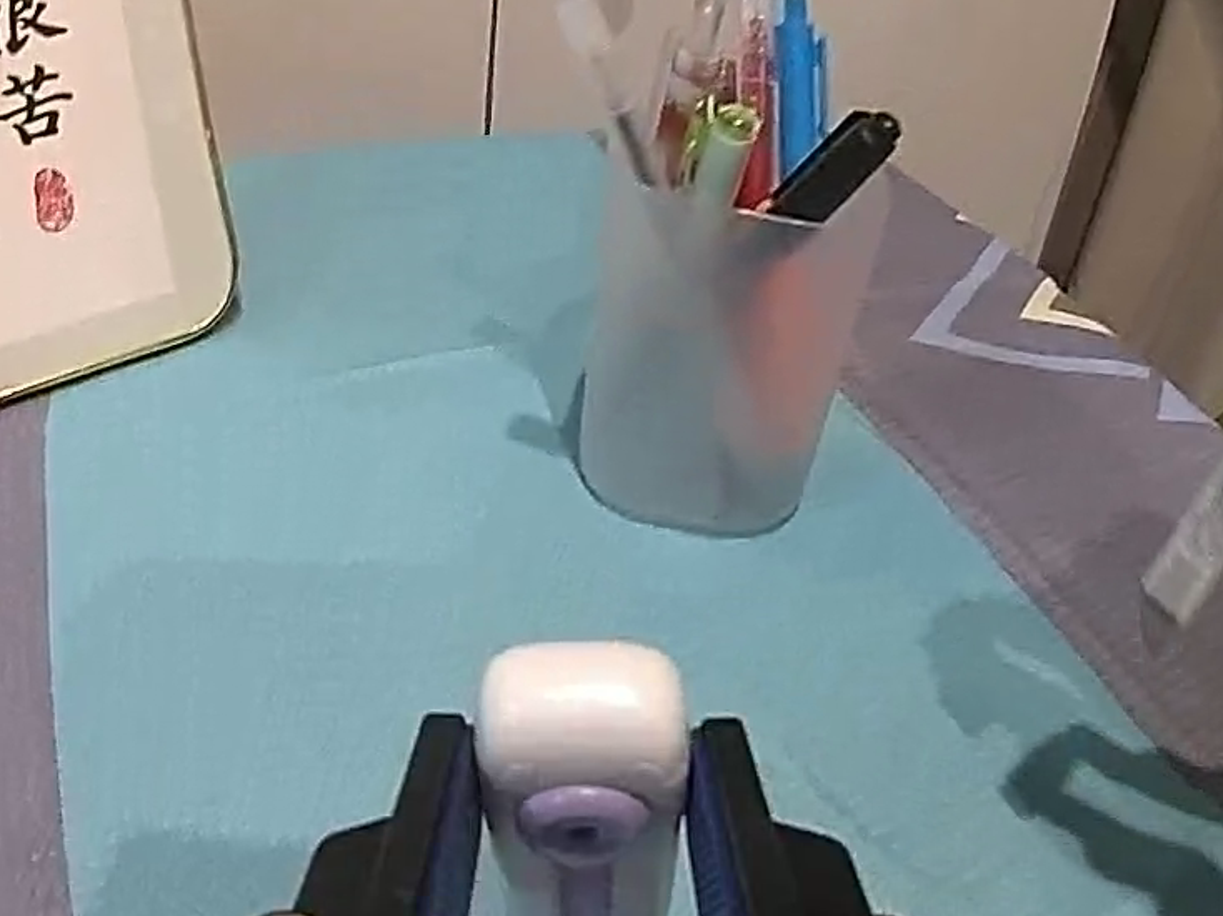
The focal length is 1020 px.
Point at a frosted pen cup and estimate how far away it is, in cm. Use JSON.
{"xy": [723, 317], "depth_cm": 23.4}
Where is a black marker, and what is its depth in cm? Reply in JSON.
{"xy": [817, 189], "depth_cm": 21.2}
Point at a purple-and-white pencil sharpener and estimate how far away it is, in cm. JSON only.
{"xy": [585, 738], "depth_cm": 10.6}
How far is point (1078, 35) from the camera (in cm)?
74.7
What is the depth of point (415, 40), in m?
0.606
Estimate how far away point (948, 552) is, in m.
0.283
